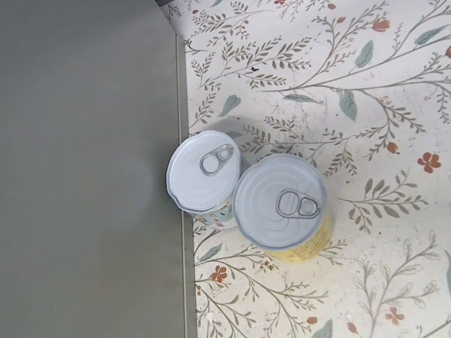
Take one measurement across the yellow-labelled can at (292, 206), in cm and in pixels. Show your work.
Actual span ≈ 7.1 cm
Endpoints: (236, 220), (327, 198)
Apparent span = √((327 - 236)² + (220 - 198)²) = 94 px
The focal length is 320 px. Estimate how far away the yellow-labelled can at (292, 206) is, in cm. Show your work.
Distance = focal length · actual span / apparent span = 320 · 7.1 / 94 = 24.2 cm
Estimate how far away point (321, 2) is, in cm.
36.7
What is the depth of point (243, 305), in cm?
29.6
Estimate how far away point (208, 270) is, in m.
0.320
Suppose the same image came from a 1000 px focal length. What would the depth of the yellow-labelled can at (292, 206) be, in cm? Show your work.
Distance = focal length · actual span / apparent span = 1000 · 7.1 / 94 = 75.5 cm
